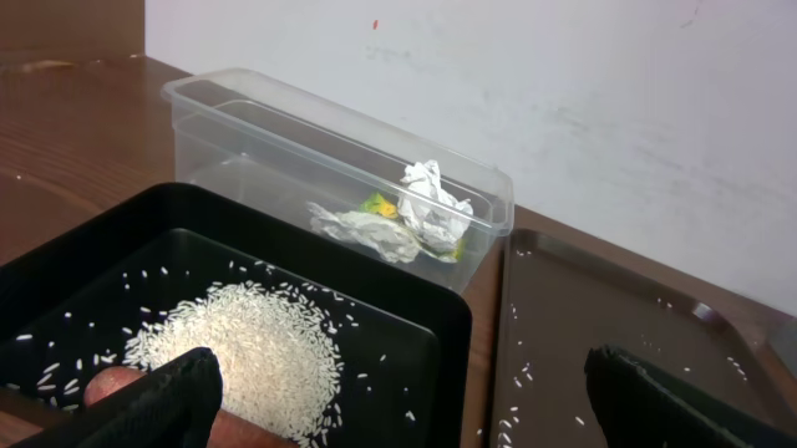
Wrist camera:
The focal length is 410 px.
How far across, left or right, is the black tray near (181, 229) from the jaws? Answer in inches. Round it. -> Left: 7 inches.
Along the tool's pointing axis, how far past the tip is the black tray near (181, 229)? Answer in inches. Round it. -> Around 9 inches.
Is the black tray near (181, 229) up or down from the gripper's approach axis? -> Down.
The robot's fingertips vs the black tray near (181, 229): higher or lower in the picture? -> Lower.
